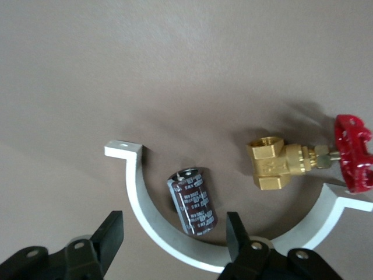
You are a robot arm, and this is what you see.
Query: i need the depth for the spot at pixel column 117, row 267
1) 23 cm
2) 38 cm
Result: 1) 23 cm
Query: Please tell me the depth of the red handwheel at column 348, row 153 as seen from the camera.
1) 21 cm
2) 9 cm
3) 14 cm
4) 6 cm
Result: 3) 14 cm
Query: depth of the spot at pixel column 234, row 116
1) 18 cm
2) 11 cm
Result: 1) 18 cm
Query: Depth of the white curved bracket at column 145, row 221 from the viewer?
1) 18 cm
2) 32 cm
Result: 1) 18 cm
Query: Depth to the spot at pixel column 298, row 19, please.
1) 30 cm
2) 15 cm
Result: 2) 15 cm
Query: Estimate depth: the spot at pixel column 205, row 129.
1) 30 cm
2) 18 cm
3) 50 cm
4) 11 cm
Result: 2) 18 cm
